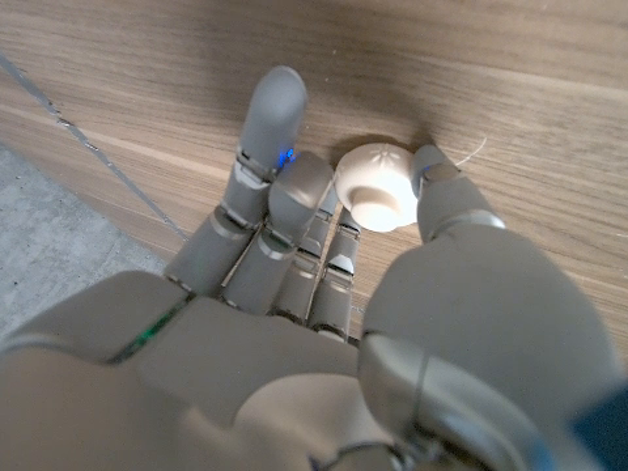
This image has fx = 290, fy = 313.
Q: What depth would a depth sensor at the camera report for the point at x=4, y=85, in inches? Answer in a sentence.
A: The range from the camera to the point at x=4, y=85 is 9.7 in.
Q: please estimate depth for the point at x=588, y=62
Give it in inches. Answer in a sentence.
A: The distance from the camera to the point at x=588, y=62 is 3.6 in.
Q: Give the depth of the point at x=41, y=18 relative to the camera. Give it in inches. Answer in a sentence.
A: The range from the camera to the point at x=41, y=18 is 6.4 in.
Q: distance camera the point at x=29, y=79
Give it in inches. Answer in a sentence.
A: The scene depth at the point at x=29, y=79 is 8.7 in.
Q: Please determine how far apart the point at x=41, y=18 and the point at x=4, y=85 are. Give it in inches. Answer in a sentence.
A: From the point at x=41, y=18 to the point at x=4, y=85 it is 5.4 in.
